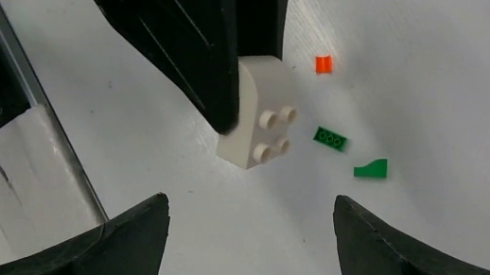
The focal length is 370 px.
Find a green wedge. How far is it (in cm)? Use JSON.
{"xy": [371, 169], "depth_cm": 36.8}
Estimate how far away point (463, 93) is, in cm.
35.9
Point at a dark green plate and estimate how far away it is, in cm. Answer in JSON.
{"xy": [331, 136], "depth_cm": 37.7}
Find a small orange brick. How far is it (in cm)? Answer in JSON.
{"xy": [323, 62], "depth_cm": 38.4}
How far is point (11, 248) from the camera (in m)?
0.481
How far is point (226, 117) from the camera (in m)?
0.164
